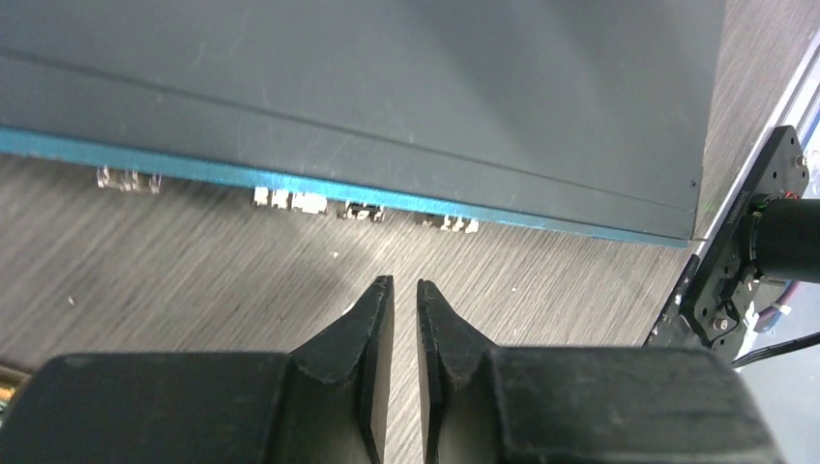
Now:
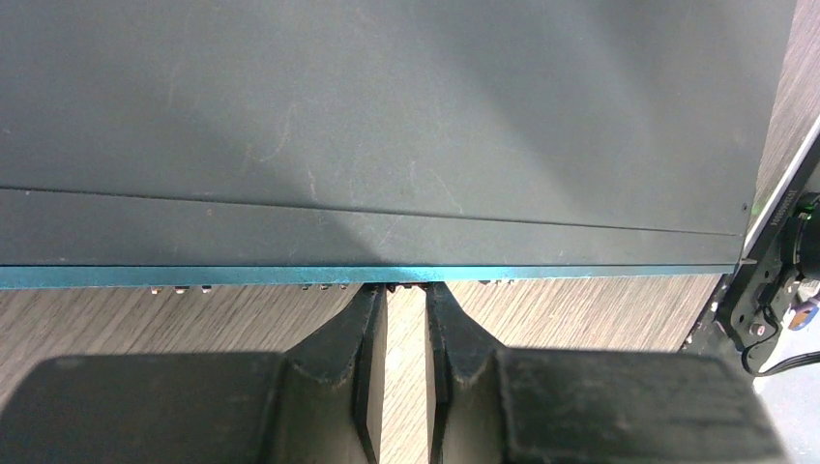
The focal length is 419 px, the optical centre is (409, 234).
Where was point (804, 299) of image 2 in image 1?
[766, 304]
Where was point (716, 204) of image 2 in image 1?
[665, 176]
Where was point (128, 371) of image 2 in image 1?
on the gripper
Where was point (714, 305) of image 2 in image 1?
[677, 298]
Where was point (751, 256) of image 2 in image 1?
[711, 252]
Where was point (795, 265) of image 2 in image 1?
[752, 261]
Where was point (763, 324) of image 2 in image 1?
[725, 318]
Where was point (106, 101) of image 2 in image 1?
out of view
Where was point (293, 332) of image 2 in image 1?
[248, 273]
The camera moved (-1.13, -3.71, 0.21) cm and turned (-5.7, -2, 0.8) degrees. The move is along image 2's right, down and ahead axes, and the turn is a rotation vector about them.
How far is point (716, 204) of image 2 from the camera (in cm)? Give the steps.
Same point in image 1: (665, 176)
Lens distortion: small
With the camera's turn undone = (665, 176) rotated by (5.7, 2, -0.8) degrees = (690, 127)
Shift in y = 127 − 204 = -77 px
Pixels from centre = 127 − 234 = -107 px
Depth = (focal length × move down − pixels from centre × move ahead) ÷ shift = (419 × (-3.71) − (-107) × 0.21) ÷ (-77) = (-1554.49 − (-22.47)) ÷ (-77) = -1532.02 ÷ (-77) = 19.9 cm
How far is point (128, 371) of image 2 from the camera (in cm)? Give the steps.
Same point in image 1: it moves with the camera, so can't triangulate
Depth ≈ 3.3 cm
